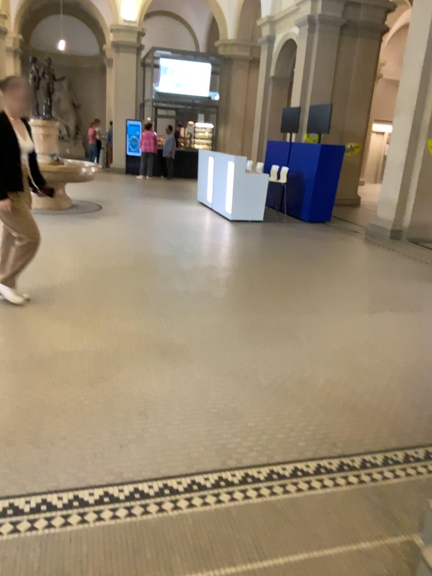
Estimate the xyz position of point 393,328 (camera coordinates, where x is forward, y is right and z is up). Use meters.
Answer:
(4.08, 1.51, -0.36)

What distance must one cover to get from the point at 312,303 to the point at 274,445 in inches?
91.1

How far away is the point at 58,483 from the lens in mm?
2010

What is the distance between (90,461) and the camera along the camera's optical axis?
7.09 feet

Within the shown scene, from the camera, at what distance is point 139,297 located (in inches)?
169

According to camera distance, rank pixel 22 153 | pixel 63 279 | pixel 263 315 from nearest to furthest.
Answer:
1. pixel 22 153
2. pixel 263 315
3. pixel 63 279

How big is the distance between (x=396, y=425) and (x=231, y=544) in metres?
1.29

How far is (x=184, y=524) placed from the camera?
6.10 ft

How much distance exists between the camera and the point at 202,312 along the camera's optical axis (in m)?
4.07

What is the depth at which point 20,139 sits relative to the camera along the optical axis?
3.60 m

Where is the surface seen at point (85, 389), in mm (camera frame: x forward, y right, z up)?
(2750, -756, -592)

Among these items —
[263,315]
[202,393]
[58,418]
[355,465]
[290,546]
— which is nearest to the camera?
[290,546]

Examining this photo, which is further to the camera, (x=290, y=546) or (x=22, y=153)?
(x=22, y=153)

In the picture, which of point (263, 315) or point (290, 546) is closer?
point (290, 546)

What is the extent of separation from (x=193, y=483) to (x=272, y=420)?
669 mm

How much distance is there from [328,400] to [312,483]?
0.77 meters

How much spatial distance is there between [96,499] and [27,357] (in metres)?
1.40

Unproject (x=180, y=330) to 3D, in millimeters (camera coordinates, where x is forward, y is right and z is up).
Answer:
(3676, -284, -342)

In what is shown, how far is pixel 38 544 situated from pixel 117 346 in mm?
1689

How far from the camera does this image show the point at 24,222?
3.77 metres

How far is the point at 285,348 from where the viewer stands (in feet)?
11.6

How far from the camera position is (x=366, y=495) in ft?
6.86
